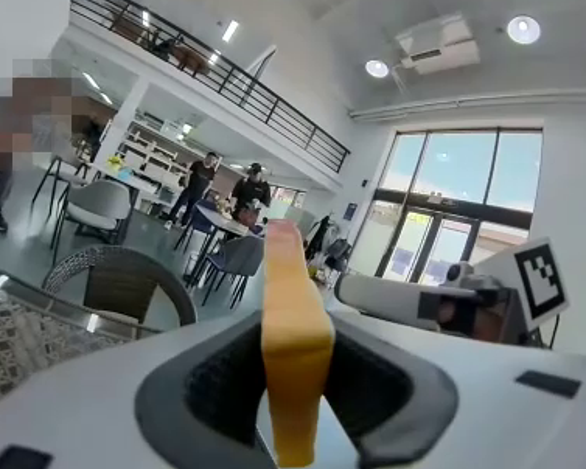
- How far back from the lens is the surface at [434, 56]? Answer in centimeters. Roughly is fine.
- About 304cm.
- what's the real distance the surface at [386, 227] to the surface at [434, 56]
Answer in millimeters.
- About 3554mm.
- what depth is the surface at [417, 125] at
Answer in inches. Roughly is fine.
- About 184in.
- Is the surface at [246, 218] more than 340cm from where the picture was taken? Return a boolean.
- False
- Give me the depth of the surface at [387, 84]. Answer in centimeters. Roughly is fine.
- About 510cm.
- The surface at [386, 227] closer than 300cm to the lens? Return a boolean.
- False
